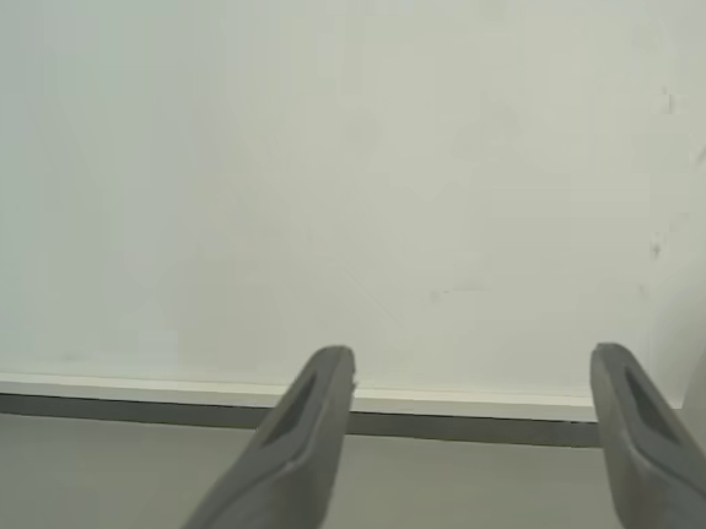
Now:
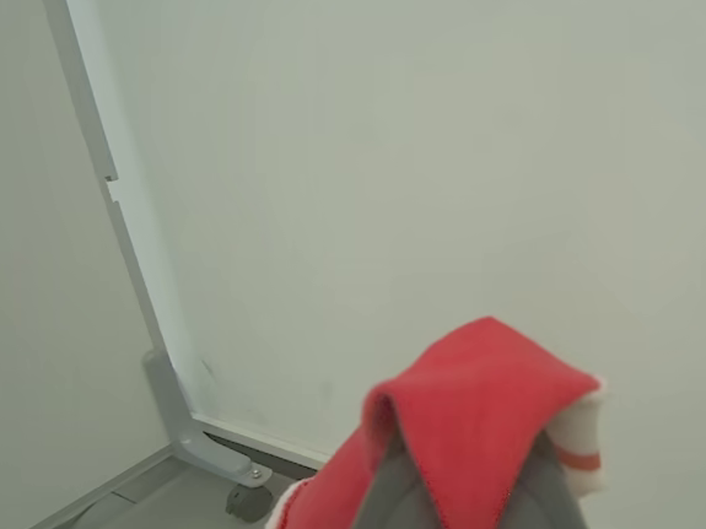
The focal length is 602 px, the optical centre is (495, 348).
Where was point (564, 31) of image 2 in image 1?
out of view
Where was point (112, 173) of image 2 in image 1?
out of view
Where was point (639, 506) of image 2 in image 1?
[354, 342]
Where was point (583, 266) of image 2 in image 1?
[222, 73]
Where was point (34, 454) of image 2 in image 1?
out of view
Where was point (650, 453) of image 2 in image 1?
[349, 282]
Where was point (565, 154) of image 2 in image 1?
out of view
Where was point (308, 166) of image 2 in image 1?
out of view
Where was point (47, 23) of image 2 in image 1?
out of view
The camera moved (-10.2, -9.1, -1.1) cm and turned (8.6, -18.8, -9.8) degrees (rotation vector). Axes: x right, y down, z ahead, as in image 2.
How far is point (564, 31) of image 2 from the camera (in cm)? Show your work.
In image 1: out of view, so can't triangulate
Depth ≈ 50.2 cm
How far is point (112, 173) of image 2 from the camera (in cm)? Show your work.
In image 1: out of view, so can't triangulate
Depth ≈ 80.7 cm
